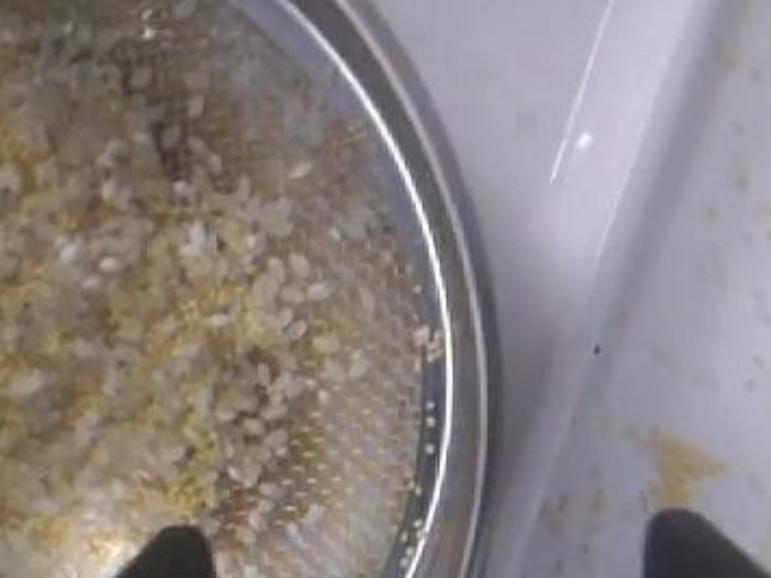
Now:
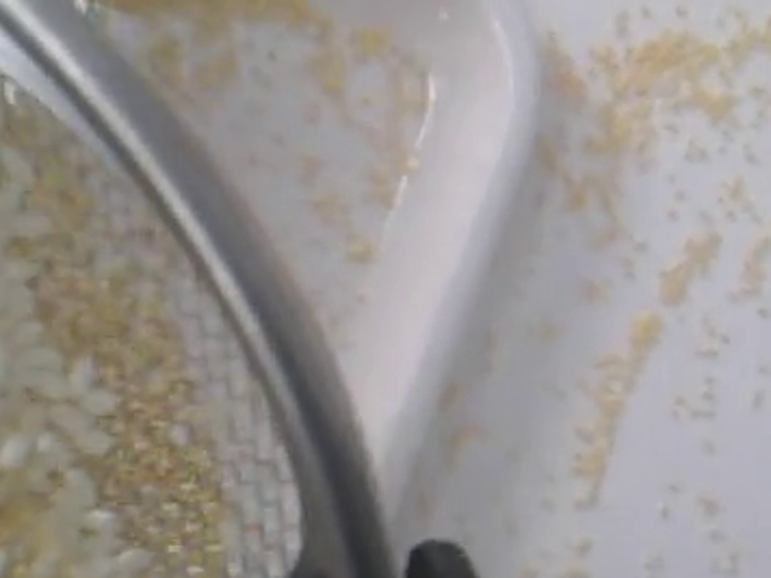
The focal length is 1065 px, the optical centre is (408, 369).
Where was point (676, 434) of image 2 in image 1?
out of view
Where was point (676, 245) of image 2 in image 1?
out of view
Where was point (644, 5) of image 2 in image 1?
out of view
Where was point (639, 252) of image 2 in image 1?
out of view
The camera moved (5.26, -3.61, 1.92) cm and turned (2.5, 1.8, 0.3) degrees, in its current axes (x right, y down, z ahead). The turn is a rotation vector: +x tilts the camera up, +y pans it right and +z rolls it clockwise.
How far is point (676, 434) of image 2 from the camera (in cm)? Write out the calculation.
Same point in image 1: out of view, so can't triangulate
Estimated depth ≈ 19.8 cm
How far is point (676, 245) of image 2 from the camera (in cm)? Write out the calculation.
Same point in image 1: out of view, so can't triangulate
Estimated depth ≈ 19.8 cm
